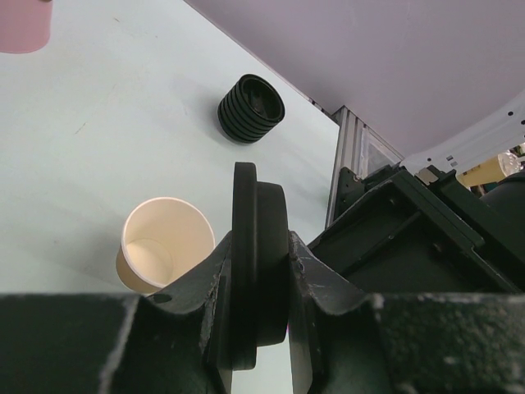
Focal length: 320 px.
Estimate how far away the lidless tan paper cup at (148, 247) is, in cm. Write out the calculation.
Actual size: about 10.3 cm
Opposite edges: (117, 270), (200, 212)
Size in the image = sqrt((200 - 117)^2 + (270 - 212)^2) = 101 px
Depth = focal length * actual size / size in the image = 320 * 10.3 / 101 = 32.6 cm
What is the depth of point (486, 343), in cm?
3.1
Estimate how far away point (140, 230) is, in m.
0.346
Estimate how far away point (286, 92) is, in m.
0.686
